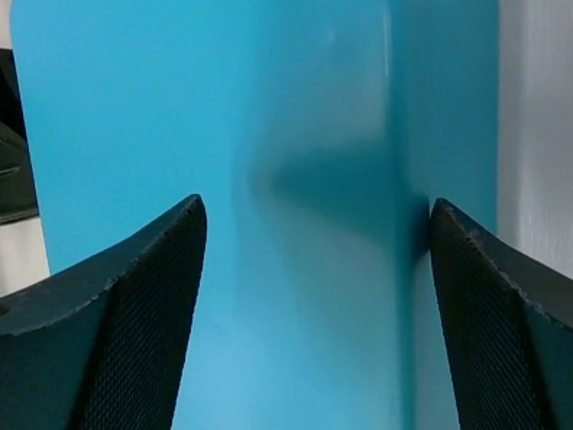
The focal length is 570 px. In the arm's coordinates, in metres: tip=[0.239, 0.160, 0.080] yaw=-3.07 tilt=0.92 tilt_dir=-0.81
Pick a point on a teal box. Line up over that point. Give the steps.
Teal box: at (303, 80)
Going straight down, the gripper lands at: (317, 212)
Error right in the image ≈ -0.005 m
Error up in the image ≈ 0.034 m
Image right, in the arm's axes = (cos(yaw), sin(yaw)) = (cos(-3.07), sin(-3.07)) = (-0.997, -0.072)
Image up, in the arm's axes = (-sin(yaw), cos(yaw)) = (0.072, -0.997)
Move = error right × image right + error up × image up = -0.005 × (-0.997, -0.072) + 0.034 × (0.072, -0.997) = (0.007, -0.034) m
New position = tip + move = (0.239, 0.160) + (0.007, -0.034) = (0.246, 0.126) m
Distance to move = √(0.007² + (-0.034)²) = 0.035 m
Lined up before the move (within 0.02 m)? 0.035 ≥ 0.02, so no
